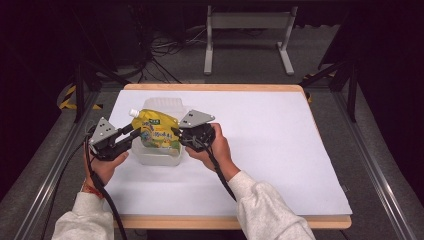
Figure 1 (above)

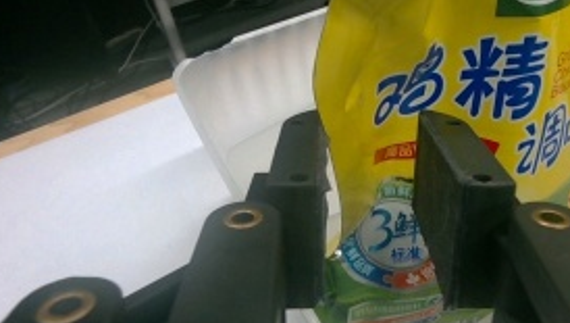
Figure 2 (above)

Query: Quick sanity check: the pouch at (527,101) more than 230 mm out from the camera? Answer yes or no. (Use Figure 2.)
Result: no
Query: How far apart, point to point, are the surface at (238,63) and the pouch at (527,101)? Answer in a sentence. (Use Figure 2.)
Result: The pouch at (527,101) lies at a distance from the surface at (238,63) of about 187 mm.
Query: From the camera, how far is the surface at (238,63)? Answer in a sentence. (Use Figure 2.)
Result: From the look of it, the surface at (238,63) is 270 mm from the camera.
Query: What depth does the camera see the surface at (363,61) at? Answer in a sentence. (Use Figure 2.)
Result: In camera coordinates, the surface at (363,61) has a depth of 92 mm.
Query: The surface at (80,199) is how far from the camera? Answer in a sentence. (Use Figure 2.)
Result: The distance from the camera to the surface at (80,199) is 332 mm.
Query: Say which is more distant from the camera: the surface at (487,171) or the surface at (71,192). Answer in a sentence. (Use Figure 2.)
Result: Of the surface at (487,171) and the surface at (71,192), the more distant from the viewpoint is the surface at (71,192).
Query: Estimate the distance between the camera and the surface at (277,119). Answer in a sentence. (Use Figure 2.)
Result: The distance between the lens and the surface at (277,119) is 299 mm.
